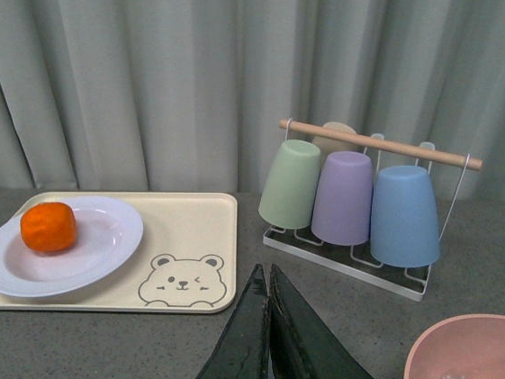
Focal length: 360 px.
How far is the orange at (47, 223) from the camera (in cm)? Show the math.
Physical size ≈ 7.1 cm
Opposite edges: (46, 202), (50, 251)
Apparent size = √((50 − 46)² + (251 − 202)²) = 49 px
Depth = focal length × physical size / apparent size = 360 × 7.1 / 49 = 52.2 cm
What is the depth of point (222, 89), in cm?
59.9
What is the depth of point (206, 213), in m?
0.629
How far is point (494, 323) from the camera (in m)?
0.301
